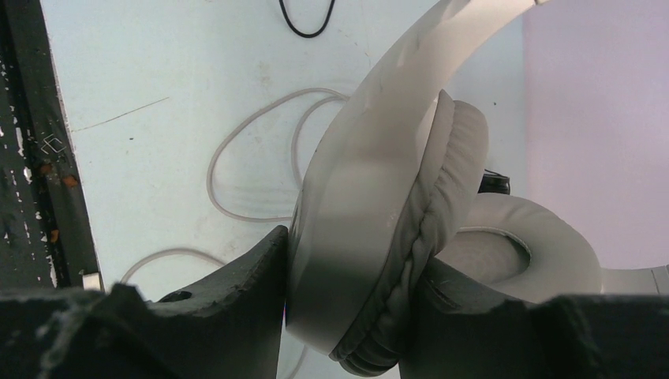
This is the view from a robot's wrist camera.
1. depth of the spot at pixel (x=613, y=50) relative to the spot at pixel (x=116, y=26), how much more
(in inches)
10.6 inches
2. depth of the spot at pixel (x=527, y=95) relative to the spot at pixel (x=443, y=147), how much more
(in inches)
21.8 inches
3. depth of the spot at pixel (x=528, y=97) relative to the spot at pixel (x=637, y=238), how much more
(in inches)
3.8 inches
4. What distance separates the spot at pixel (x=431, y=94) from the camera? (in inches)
3.3 inches
